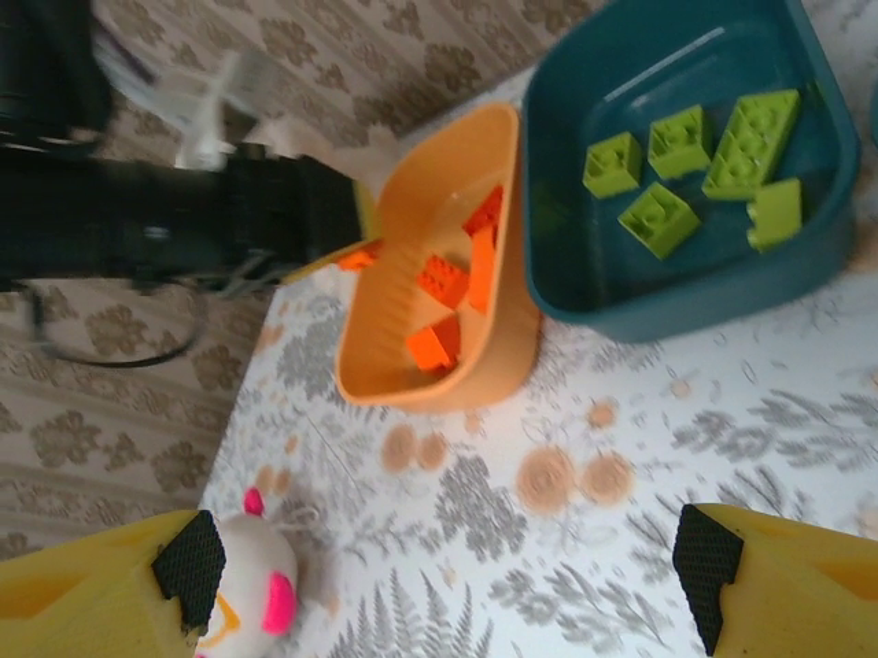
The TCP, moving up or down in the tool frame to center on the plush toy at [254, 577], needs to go 27.0 cm down.
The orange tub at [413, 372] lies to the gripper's left.
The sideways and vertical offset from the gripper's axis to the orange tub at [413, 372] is 2.3 cm to the left and 15.3 cm down.
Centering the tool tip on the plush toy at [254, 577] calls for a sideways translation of 14.3 cm to the left.
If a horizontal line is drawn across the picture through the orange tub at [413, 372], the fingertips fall below it.
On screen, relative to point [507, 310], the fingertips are lower.
